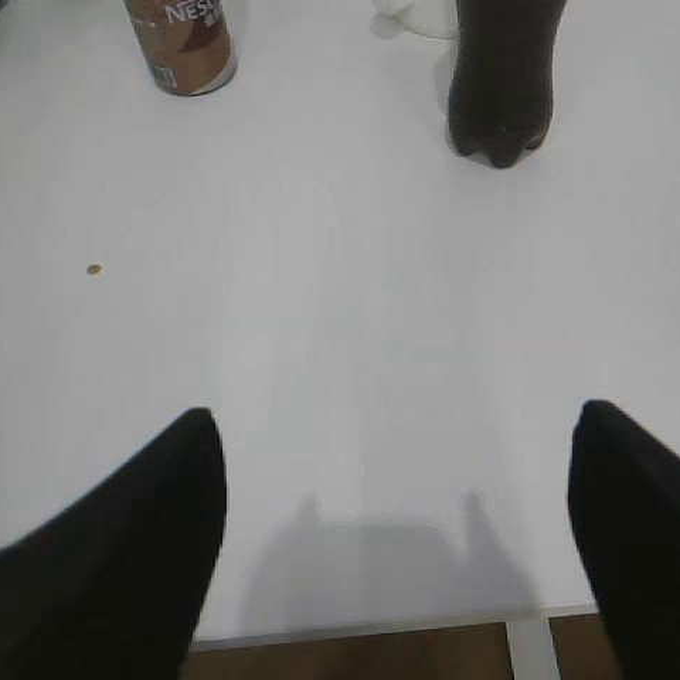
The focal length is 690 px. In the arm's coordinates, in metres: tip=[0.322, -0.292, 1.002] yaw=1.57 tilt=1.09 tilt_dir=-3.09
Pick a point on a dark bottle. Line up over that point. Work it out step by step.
Dark bottle: pixel (499, 102)
Spot straight below the gripper: (436, 671)
Error right in the image ~ 0.046 m
Error up in the image ~ 0.253 m
Image right, in the arm's axes = (cos(yaw), sin(yaw)) = (cos(1.57), sin(1.57)) = (0.001, 1.000)
Image up, in the arm's axes = (-sin(yaw), cos(yaw)) = (-1.000, 0.001)
Move = error right * image right + error up * image up = 0.046 * (0.001, 1.000) + 0.253 * (-1.000, 0.001) = (-0.253, 0.046) m
Target = tip + move = (0.322, -0.292) + (-0.253, 0.046) = (0.069, -0.246) m
Length of the move = sqrt((-0.253)**2 + 0.046**2) = 0.257 m
Lined up to begin with (within 0.02 m)? 0.257 >= 0.02, so no
